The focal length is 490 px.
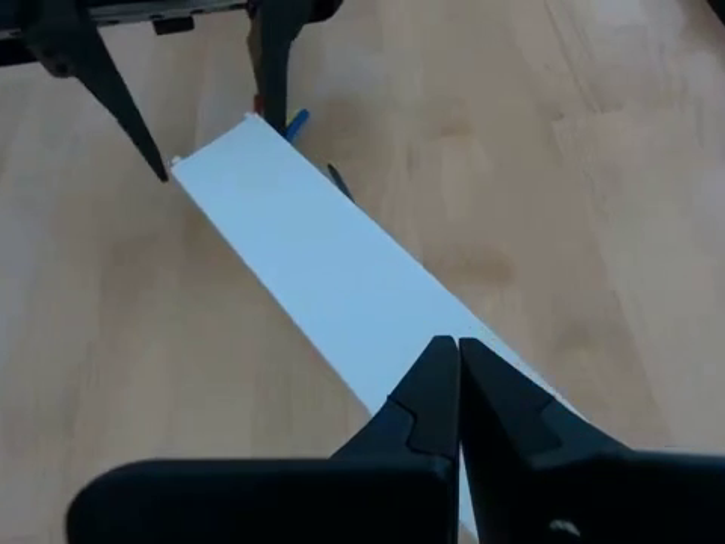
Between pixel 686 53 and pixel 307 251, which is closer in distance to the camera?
pixel 307 251

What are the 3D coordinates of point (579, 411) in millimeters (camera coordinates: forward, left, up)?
(199, -91, -59)

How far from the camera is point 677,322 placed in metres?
0.209

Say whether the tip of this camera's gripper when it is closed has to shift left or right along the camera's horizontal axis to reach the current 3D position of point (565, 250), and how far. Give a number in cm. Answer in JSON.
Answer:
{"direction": "right", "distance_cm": 8.1}

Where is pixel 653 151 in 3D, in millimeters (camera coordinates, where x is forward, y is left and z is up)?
(257, -159, 66)

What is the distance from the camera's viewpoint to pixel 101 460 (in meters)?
0.230

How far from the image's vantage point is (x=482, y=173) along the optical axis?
0.887ft

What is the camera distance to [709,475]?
3.3cm

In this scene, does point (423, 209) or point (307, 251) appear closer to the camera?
point (307, 251)

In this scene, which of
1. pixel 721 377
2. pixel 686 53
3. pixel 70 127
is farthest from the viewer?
pixel 70 127

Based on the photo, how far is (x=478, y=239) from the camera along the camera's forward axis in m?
0.250

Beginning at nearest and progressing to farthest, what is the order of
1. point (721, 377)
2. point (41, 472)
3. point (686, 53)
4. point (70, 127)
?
point (721, 377), point (41, 472), point (686, 53), point (70, 127)

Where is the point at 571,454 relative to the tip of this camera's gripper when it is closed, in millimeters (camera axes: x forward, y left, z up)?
(-51, -5, -3)

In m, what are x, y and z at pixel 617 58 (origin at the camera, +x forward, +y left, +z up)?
(0.295, -0.159, 0.134)

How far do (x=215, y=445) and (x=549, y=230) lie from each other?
188 millimetres

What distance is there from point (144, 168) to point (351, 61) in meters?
0.152

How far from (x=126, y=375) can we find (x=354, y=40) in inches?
10.21

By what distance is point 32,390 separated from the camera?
255 mm

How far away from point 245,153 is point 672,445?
22.4 cm

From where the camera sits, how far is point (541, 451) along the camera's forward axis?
5.8 cm

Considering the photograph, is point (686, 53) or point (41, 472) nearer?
point (41, 472)

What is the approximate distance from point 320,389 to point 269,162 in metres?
0.106

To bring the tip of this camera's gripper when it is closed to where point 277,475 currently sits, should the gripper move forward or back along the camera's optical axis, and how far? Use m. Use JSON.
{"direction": "back", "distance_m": 0.071}

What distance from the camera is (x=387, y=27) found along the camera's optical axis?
34.9 centimetres

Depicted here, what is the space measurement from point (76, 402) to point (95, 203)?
0.410 ft

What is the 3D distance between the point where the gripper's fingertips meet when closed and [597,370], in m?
0.130

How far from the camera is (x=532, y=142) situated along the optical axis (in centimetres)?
27.4
